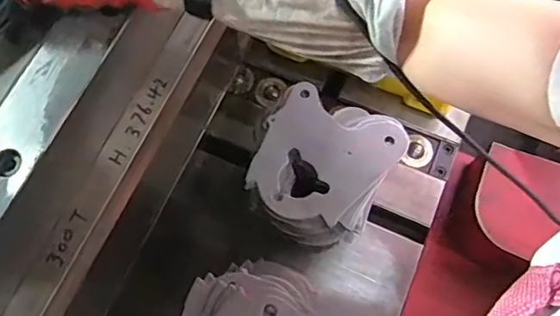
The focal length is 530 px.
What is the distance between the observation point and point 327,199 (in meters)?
0.52

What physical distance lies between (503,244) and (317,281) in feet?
0.69

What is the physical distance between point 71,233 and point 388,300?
359mm

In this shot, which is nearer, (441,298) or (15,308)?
(15,308)

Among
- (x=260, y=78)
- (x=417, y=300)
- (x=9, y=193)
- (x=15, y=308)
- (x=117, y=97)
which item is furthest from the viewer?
(x=260, y=78)

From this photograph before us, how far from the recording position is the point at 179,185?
66.0cm

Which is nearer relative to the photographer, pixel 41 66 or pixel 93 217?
pixel 41 66

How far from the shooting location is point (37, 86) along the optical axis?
0.42 metres

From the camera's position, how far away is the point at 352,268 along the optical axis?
24.84 inches

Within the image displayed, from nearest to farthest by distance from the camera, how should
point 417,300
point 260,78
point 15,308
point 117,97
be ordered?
point 15,308 → point 117,97 → point 417,300 → point 260,78

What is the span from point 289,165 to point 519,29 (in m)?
0.26

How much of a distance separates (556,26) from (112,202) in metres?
0.39

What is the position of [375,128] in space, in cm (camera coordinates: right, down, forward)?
(9.8, -3.1, 54.7)

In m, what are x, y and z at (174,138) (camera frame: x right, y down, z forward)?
(-0.131, -0.024, 0.662)

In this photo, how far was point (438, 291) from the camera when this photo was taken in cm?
65.1

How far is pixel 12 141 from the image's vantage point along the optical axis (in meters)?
0.40

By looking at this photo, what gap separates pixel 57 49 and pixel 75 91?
0.04m

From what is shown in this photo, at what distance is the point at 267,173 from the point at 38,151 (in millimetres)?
212

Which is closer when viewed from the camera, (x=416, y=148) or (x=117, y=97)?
(x=117, y=97)

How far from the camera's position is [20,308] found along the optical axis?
0.46 m

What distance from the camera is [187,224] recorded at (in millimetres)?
654

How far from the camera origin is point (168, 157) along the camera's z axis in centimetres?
65.8

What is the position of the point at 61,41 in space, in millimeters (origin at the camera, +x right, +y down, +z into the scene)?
(-175, -94, 427)
